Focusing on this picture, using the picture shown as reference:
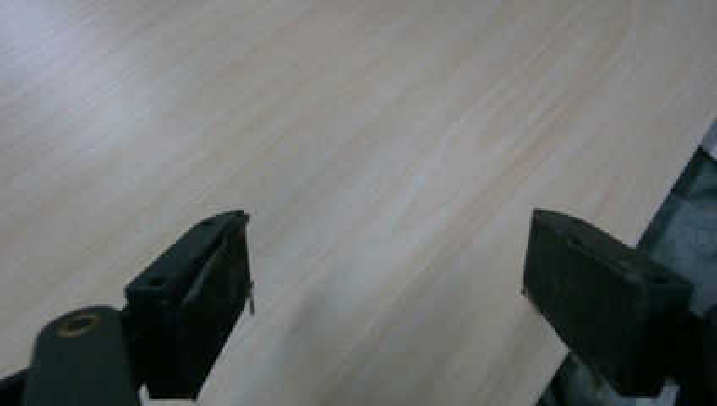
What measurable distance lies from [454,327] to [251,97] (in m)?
0.135

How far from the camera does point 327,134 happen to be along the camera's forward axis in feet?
0.534

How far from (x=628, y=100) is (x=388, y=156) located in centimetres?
11.0

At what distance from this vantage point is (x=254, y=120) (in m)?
0.169

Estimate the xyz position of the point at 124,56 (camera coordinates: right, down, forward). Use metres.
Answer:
(-0.126, -0.079, 0.196)

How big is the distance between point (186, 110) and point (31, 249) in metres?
0.085

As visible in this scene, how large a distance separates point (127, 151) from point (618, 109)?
219 mm

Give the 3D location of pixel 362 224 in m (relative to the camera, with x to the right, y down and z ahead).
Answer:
(0.002, 0.008, 0.142)

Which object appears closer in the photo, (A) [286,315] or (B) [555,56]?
(A) [286,315]

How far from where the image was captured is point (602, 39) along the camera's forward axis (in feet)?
0.588

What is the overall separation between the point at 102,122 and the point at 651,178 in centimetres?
24.3

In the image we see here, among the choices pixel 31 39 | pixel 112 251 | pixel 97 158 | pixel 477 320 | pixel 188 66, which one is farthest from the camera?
pixel 31 39

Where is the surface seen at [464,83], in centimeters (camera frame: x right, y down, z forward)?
(4.9, -5.6, 17.1)

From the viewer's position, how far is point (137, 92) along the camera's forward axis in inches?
7.20

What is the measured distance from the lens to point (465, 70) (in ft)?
0.574

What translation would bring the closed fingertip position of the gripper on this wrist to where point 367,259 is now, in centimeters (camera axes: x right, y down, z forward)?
(-0.6, 1.3, 2.2)

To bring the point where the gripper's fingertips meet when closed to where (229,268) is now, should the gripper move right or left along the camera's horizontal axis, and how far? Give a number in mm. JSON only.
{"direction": "left", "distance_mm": 40}

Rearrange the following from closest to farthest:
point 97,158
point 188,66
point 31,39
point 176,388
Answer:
point 176,388
point 97,158
point 188,66
point 31,39

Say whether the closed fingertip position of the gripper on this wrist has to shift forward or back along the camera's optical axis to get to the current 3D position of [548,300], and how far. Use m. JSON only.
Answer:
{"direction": "back", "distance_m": 0.027}

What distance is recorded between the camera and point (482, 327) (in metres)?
0.123

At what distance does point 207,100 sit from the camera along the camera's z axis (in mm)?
177

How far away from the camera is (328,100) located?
172 millimetres

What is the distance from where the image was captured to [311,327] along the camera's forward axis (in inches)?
4.97

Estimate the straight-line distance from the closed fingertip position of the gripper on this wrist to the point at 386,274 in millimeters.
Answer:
27

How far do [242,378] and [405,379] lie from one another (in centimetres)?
5.3

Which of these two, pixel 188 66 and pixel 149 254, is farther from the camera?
pixel 188 66

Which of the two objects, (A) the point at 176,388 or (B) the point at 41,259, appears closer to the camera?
(A) the point at 176,388
